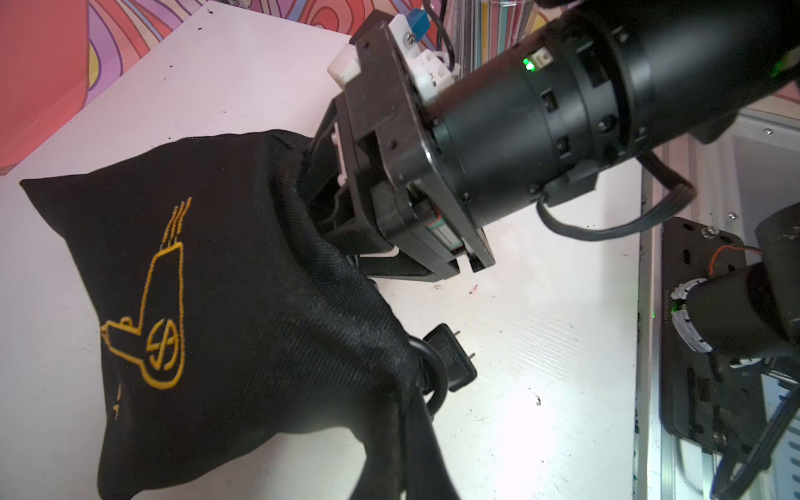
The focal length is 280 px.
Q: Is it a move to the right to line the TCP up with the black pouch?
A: No.
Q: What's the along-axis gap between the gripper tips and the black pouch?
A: 3.5 cm.
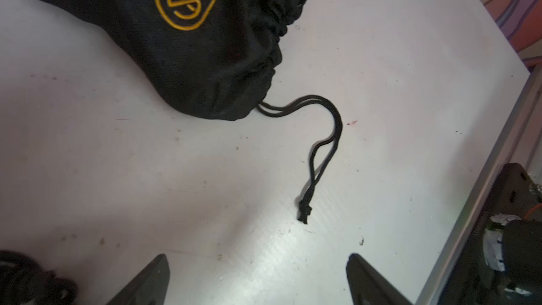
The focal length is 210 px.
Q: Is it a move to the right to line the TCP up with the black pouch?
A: No.
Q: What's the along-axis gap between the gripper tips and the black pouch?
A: 7.3 cm.
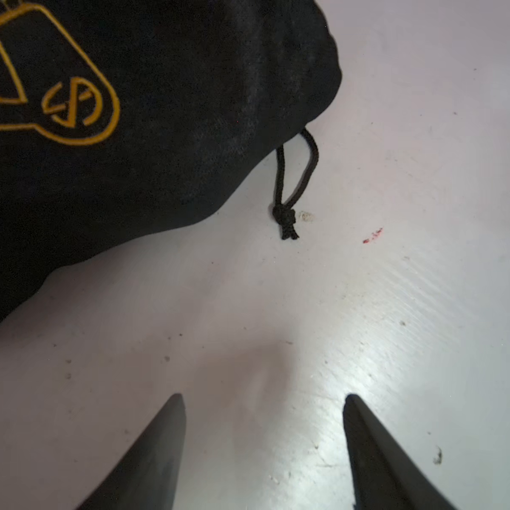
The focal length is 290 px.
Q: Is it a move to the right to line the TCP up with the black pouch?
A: No.
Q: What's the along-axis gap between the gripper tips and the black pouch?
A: 3.6 cm.
